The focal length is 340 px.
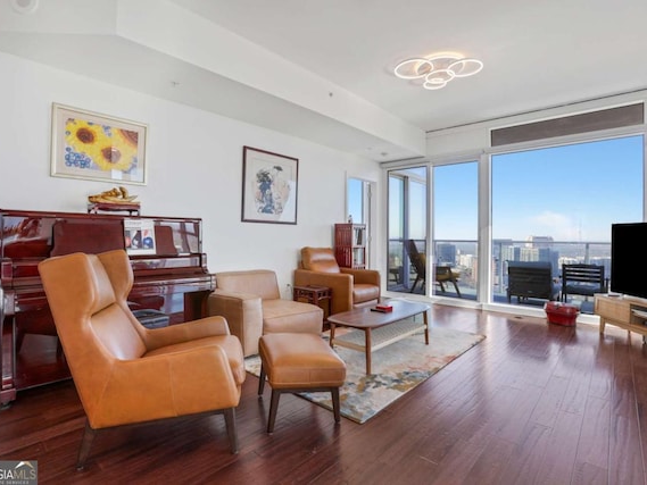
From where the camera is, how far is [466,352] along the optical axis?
3353 millimetres

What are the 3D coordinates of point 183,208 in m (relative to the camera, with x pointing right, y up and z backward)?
(-1.47, 0.36, -3.66)

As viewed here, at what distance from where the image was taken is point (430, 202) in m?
5.96

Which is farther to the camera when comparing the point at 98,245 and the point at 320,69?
the point at 320,69

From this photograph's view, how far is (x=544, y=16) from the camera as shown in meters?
2.80

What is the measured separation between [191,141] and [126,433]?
281cm

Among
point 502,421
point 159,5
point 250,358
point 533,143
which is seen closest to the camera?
point 502,421

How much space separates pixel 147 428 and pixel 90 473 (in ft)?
1.31

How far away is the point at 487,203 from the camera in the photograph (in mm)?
5378

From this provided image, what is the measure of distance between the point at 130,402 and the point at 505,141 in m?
5.58

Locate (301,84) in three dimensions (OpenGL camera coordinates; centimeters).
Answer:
(-23, 169, -369)

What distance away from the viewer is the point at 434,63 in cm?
350

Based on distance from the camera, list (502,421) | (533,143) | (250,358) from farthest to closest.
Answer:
(533,143) > (250,358) > (502,421)

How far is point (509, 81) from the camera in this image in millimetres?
3956

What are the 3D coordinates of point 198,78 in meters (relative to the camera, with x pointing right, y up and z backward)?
(-1.09, 1.44, -3.04)

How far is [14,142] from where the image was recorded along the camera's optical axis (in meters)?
2.67

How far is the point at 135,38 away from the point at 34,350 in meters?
2.31

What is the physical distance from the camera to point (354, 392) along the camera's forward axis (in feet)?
8.09

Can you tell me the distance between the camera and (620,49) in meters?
3.26

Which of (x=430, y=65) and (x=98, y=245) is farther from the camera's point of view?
(x=430, y=65)

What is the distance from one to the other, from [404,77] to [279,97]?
1416 millimetres

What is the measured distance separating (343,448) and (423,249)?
475 cm

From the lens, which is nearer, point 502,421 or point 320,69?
point 502,421
